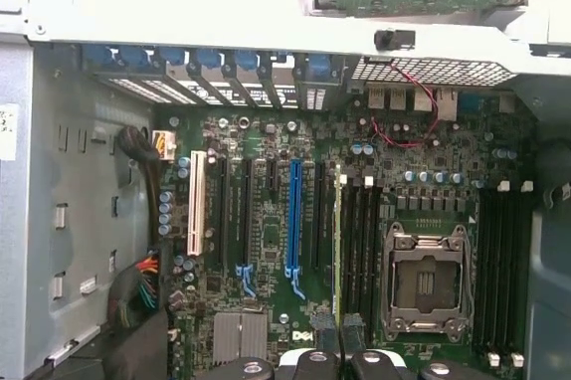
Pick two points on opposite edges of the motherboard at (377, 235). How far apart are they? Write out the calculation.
Physical size ≈ 31.4 cm
Opposite edges: (162, 236), (526, 235)
Size in pixels = √((526 - 162)² + (236 - 235)²) = 364 px
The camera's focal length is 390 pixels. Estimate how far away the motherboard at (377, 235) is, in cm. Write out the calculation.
Depth = focal length · physical size / size in pixels = 390 · 31.4 / 364 = 33.6 cm
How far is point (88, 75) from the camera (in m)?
0.230
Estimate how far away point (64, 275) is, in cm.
22.0
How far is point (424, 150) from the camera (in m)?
0.340
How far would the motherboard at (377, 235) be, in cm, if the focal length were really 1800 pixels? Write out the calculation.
Depth = focal length · physical size / size in pixels = 1800 · 31.4 / 364 = 155.3 cm
